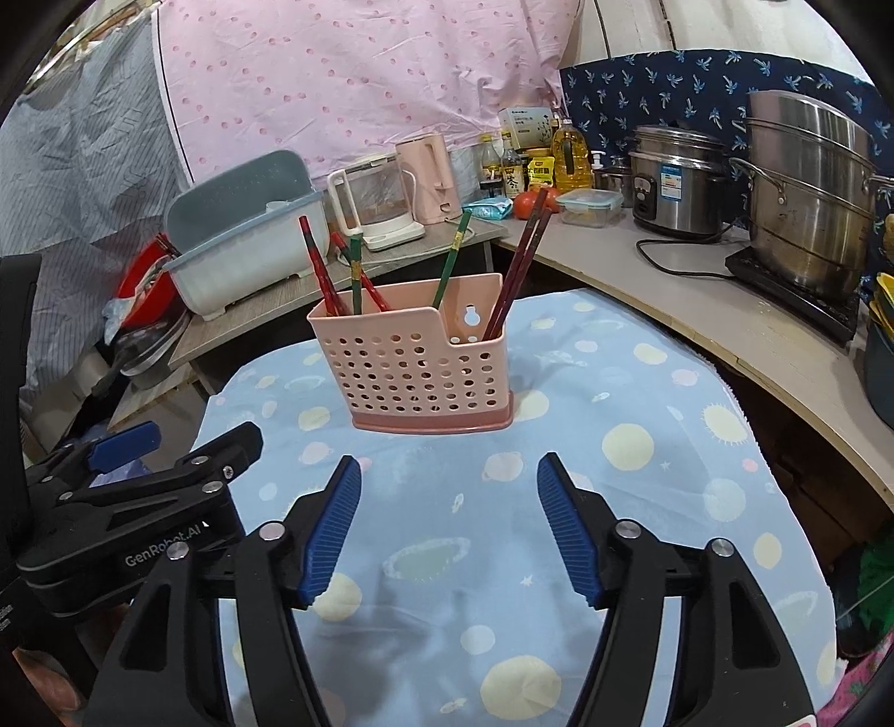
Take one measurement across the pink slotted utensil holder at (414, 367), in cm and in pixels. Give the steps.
True span ≈ 16.0 cm
Edges: (403, 283), (416, 433)
Span in pixels = √((416 − 403)² + (433 − 283)²) = 151 px
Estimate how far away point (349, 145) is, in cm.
80.1
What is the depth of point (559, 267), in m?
0.599
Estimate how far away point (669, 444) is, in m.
0.289
